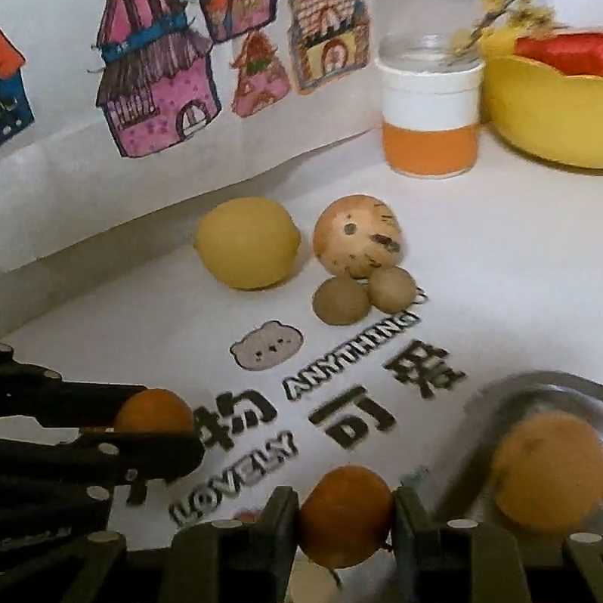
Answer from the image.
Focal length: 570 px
Question: What's the grasp width for the small orange near (344, 522)? Measure in inches. Answer in JSON.
Answer: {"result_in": 0.8}

Question: How far is the small orange near (344, 522) from where the picture was taken? Measure in inches. Answer in JSON.
Answer: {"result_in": 5.1}

Question: Looking at this photo, what's the depth of the yellow bowl? Measure in inches. Answer in JSON.
Answer: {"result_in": 14.9}

